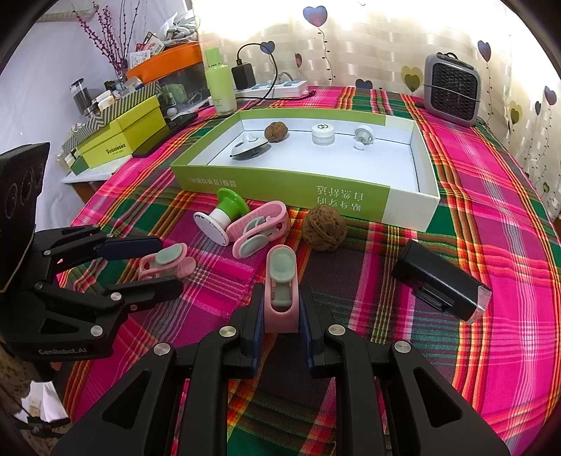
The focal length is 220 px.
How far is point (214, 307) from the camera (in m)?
0.13
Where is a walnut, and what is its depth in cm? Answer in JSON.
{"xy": [324, 228], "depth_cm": 12.8}
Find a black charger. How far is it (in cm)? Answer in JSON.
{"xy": [243, 76], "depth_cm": 41.2}
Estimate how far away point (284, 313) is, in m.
0.10
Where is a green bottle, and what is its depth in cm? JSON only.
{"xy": [218, 82], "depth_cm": 33.4}
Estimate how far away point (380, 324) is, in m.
0.11
